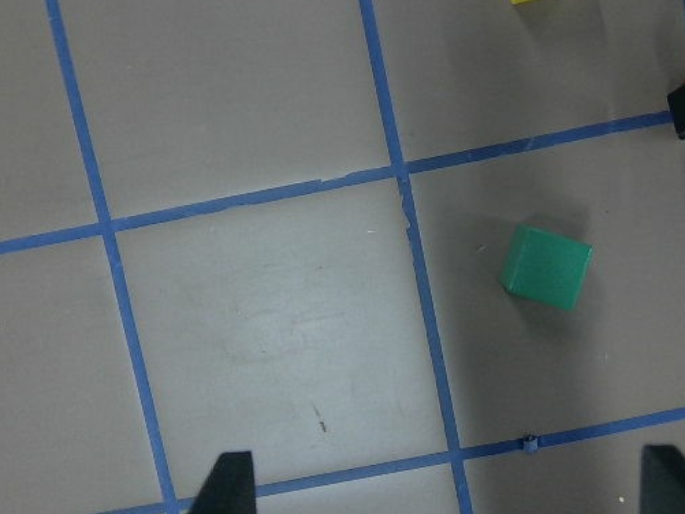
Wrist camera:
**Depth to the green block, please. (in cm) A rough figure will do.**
45

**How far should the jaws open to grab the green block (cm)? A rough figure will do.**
6

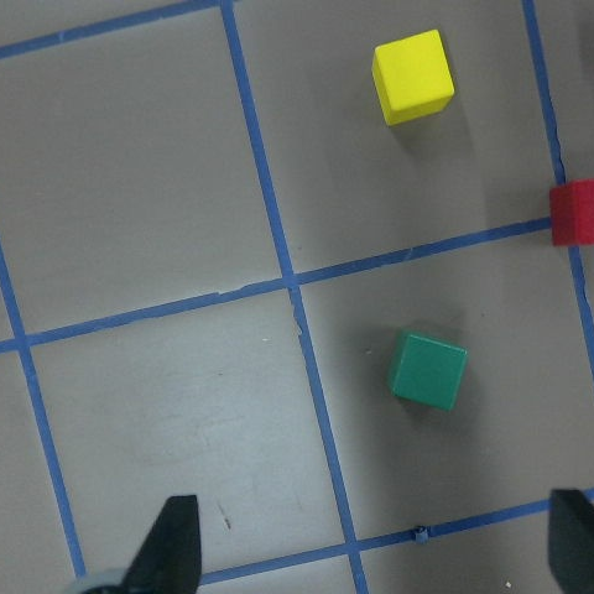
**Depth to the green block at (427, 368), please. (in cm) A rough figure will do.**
44

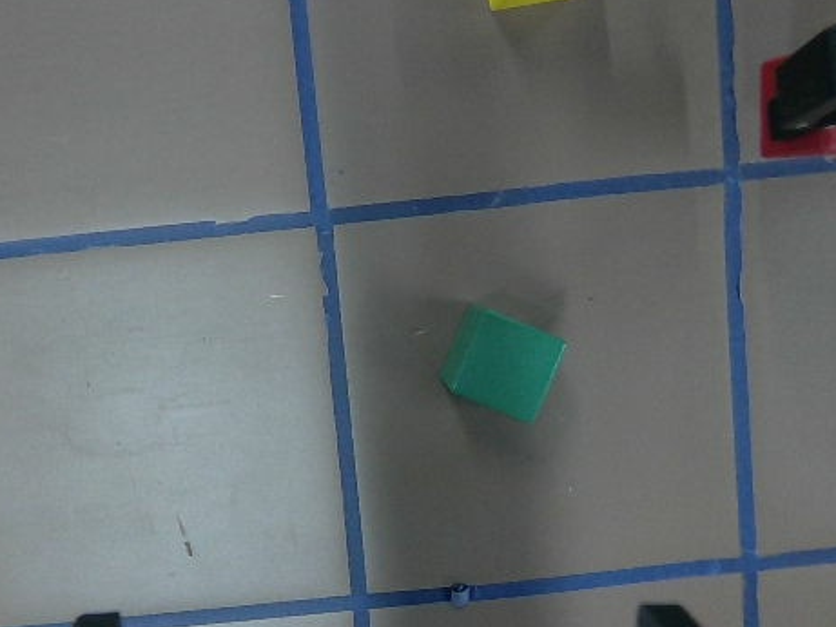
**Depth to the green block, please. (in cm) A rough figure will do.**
45

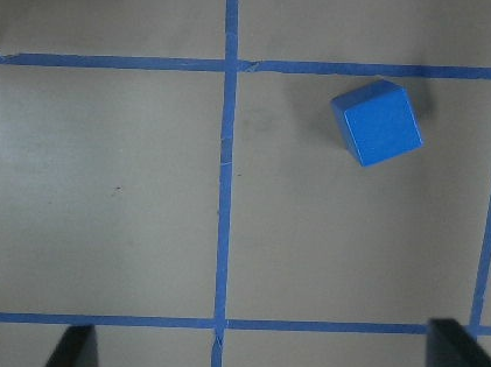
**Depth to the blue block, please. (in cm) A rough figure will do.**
41

